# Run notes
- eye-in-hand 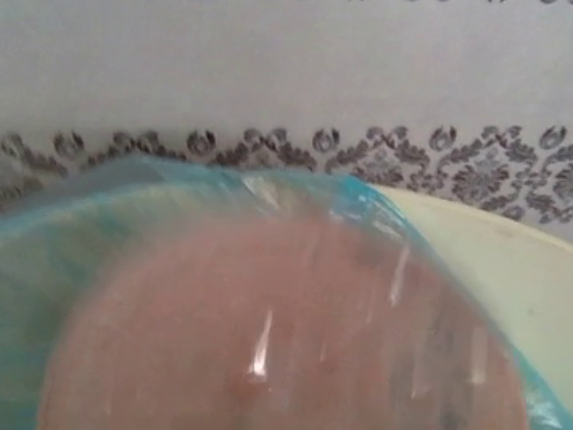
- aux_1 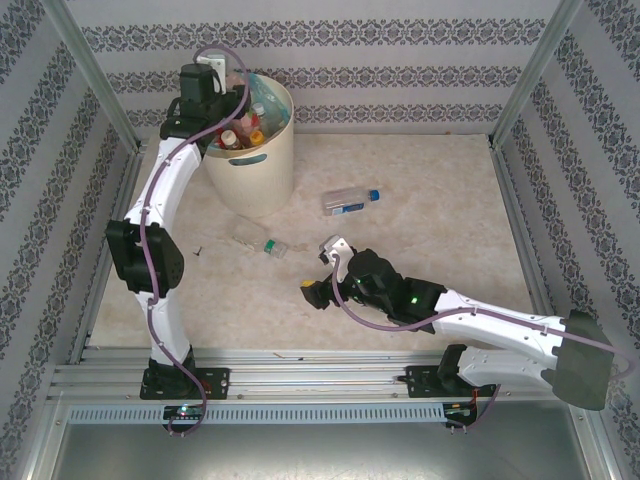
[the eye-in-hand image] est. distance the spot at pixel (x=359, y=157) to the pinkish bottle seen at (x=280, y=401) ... 25 cm
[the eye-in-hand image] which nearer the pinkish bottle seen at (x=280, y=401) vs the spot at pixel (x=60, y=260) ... The pinkish bottle seen at (x=280, y=401)
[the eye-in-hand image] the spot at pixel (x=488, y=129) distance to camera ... 32 cm
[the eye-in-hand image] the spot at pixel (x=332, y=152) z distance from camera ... 31 cm
